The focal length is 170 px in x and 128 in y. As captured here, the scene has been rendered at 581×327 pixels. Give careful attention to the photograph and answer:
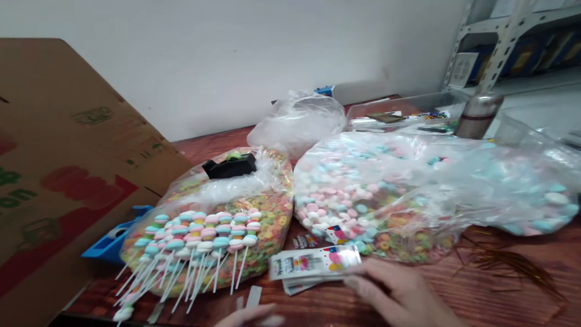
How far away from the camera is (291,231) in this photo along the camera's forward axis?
1.466 feet

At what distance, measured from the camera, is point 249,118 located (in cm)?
125.0

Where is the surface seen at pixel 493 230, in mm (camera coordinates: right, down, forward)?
(395, 172, 314)

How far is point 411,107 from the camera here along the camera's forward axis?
2.470ft

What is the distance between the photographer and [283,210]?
1.283ft

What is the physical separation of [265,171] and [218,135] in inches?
33.29

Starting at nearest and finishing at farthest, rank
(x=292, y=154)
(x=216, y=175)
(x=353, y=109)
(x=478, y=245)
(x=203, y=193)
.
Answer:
(x=478, y=245) → (x=203, y=193) → (x=216, y=175) → (x=292, y=154) → (x=353, y=109)

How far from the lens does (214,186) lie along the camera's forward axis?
47.0 cm

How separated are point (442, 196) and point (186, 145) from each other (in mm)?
1387

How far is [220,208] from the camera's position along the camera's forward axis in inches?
18.13

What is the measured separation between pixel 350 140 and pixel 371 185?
161mm

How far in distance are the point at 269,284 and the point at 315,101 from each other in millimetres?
643

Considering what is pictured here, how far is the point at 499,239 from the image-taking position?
0.980 feet

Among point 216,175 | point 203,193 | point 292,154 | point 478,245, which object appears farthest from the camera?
point 292,154

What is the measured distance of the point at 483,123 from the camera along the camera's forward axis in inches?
16.66

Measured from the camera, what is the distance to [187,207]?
474mm

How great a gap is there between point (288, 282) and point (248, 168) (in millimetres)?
350

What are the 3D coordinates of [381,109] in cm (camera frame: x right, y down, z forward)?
(41.3, -32.3, 78.0)

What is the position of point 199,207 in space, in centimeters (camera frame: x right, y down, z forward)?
(-23.0, 14.9, 44.7)

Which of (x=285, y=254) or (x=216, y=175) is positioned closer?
(x=285, y=254)

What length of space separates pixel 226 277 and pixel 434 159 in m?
0.562

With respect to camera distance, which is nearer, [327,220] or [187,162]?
[327,220]

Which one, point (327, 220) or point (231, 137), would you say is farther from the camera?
point (231, 137)
